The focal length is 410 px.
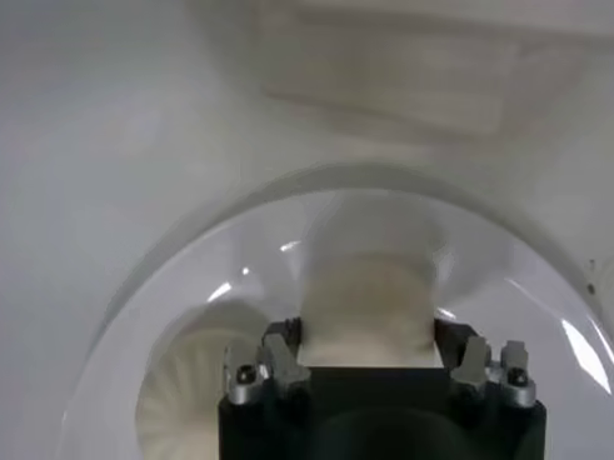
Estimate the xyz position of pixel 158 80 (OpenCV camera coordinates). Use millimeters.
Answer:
(-96, -97, 278)

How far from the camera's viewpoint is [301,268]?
0.241 meters

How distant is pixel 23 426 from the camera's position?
0.251m

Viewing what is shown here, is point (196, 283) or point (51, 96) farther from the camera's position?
point (51, 96)

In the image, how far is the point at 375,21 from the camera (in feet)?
0.900

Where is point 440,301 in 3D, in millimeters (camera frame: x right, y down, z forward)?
(80, 43, 238)

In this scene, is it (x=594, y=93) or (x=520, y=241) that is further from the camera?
(x=594, y=93)

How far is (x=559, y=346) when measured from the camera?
0.227 m

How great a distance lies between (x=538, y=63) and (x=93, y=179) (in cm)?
30.2

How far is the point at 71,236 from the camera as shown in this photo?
10.45 inches

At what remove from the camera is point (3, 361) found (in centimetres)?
25.7

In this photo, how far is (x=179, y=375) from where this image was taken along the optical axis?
24.8 centimetres

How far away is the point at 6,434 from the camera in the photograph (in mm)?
250

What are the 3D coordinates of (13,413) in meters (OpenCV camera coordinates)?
(-0.168, 0.105, 0.252)

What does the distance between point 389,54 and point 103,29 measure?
0.191 metres

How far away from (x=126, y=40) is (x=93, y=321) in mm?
182

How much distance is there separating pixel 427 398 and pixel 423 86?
0.201 metres

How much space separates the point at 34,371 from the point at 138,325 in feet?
0.254

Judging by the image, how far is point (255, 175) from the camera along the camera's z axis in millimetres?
265

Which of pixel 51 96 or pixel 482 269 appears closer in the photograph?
pixel 482 269

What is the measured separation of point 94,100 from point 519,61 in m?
0.283
